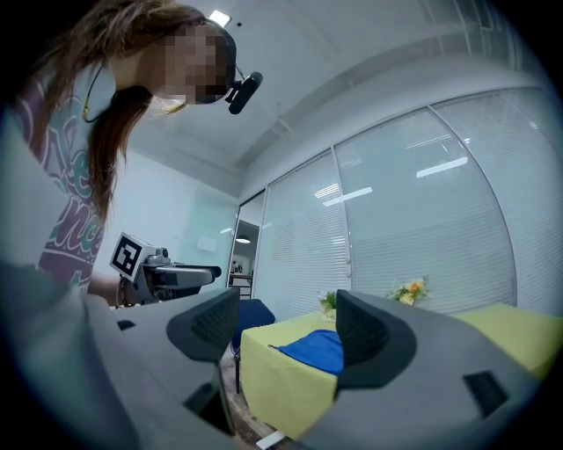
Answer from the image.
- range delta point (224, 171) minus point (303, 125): 2.3 ft
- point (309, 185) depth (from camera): 4.5 ft
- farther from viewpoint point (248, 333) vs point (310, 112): Point (310, 112)
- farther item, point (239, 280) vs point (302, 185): Point (239, 280)
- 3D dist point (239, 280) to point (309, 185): 7.4 ft
